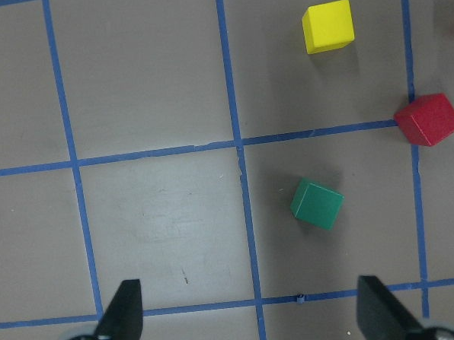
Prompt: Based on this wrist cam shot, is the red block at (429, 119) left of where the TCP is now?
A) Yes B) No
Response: B

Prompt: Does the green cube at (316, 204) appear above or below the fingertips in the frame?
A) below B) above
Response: B

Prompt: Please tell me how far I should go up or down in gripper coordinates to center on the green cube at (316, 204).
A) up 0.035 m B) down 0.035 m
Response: B

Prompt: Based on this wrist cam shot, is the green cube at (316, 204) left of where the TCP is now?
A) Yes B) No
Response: B

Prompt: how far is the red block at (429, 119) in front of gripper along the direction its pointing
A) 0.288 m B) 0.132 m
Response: A

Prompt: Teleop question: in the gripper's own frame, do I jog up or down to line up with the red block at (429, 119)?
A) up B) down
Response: A

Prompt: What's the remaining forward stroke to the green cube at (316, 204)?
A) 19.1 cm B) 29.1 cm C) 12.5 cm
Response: B

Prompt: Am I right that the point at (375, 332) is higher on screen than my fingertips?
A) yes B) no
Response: B

